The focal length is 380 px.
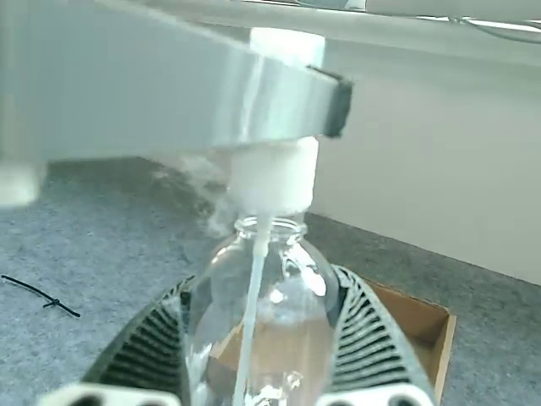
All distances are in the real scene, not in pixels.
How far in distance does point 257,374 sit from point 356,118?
0.415m

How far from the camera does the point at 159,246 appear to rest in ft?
1.508

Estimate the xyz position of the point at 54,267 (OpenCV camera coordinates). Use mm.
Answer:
(-242, 69, 410)

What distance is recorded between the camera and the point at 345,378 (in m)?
0.083

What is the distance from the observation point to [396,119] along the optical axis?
0.458 m

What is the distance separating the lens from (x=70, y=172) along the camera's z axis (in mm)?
625

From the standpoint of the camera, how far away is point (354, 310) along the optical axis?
102 millimetres

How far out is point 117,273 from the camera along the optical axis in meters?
0.410

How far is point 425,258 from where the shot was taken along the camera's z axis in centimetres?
48.4

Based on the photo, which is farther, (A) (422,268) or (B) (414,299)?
(A) (422,268)

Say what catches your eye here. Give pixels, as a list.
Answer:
- clear bottle (283, 333)

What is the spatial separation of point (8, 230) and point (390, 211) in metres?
0.480

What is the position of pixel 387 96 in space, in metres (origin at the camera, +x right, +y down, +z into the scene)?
(0.128, -0.127, 0.453)

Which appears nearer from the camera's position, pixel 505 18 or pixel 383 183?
pixel 505 18

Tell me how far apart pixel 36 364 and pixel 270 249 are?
0.969 feet

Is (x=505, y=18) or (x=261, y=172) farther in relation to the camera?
(x=505, y=18)

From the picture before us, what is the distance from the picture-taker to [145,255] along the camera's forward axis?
17.45 inches

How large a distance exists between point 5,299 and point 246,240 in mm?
367
